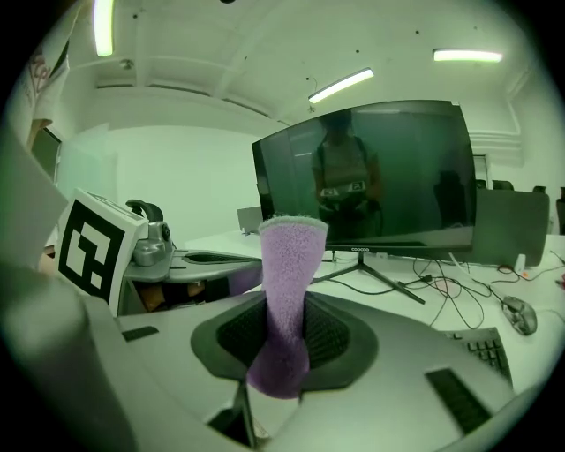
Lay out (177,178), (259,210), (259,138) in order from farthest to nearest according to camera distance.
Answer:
(259,138) > (177,178) > (259,210)

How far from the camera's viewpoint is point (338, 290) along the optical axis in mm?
329

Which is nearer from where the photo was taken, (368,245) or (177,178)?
(368,245)

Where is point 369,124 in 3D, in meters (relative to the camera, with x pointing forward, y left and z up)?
(0.235, -0.193, 0.236)

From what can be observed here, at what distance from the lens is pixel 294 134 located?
32.8 centimetres

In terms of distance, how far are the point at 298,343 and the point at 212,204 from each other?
2.232 meters

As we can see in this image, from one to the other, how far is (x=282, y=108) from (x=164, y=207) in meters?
3.270

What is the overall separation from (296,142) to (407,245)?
39.1 cm

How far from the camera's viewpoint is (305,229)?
10.3 centimetres

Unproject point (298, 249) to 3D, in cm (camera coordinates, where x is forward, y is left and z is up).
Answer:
(9.8, -0.9, -1.7)

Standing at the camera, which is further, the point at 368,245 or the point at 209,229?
the point at 209,229

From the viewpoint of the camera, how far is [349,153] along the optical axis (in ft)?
0.910

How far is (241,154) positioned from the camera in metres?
2.318

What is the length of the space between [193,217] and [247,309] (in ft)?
7.045

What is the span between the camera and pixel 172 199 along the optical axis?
1.518 metres

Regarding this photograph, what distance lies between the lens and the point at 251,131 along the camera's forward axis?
2.462 meters

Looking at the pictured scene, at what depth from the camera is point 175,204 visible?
154.5cm

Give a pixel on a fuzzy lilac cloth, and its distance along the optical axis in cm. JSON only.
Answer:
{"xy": [291, 266], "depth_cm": 9.3}
